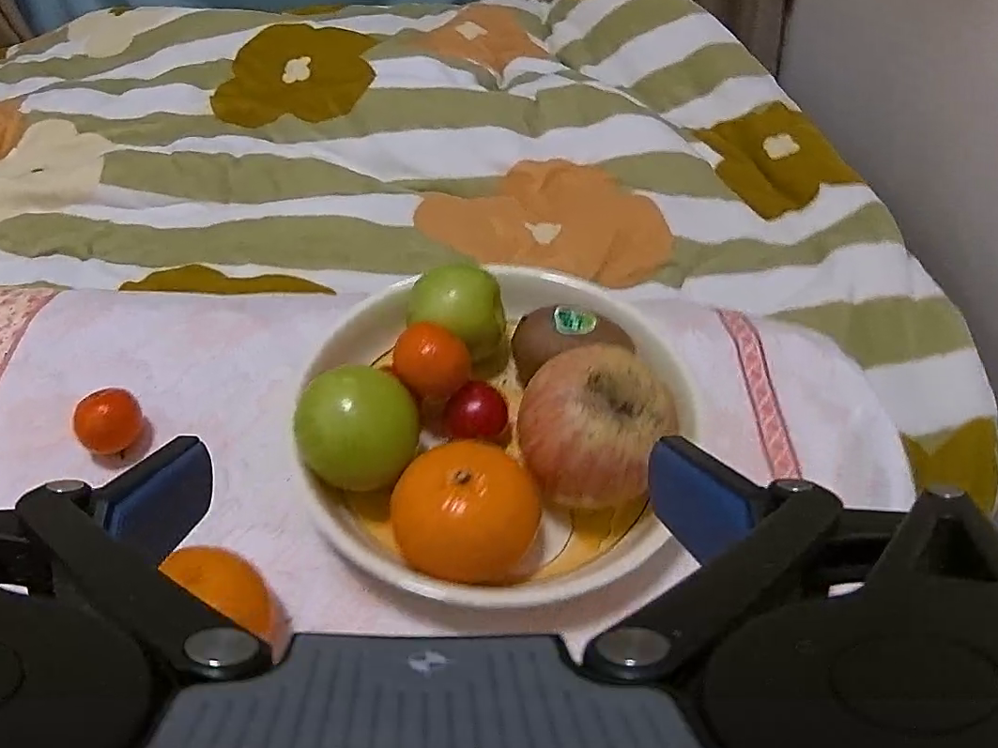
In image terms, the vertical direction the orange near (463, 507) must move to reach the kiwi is up.
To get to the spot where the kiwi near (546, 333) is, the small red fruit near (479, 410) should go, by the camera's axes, 35 millimetres right, 35 millimetres up and 18 millimetres forward.
